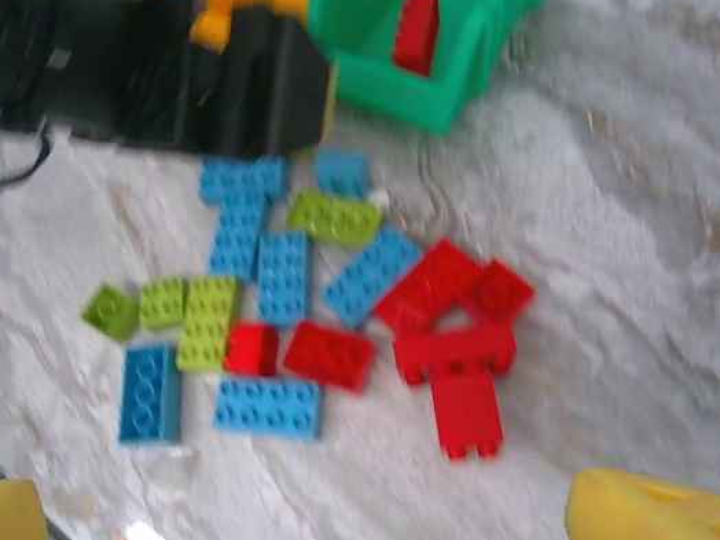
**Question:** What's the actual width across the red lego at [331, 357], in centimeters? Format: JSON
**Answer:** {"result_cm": 3.2}

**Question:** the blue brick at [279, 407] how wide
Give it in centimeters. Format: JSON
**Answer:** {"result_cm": 3.1}

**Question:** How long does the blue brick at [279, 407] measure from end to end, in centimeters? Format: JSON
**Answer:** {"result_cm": 6.5}

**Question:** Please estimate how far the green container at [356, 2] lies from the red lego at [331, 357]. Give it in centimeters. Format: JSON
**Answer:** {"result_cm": 26.5}

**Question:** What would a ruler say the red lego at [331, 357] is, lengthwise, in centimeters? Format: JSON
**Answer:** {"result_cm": 5.0}

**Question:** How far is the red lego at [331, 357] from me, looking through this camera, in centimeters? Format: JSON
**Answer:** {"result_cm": 31.6}

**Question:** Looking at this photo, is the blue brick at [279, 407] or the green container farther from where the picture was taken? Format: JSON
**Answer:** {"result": "green container"}

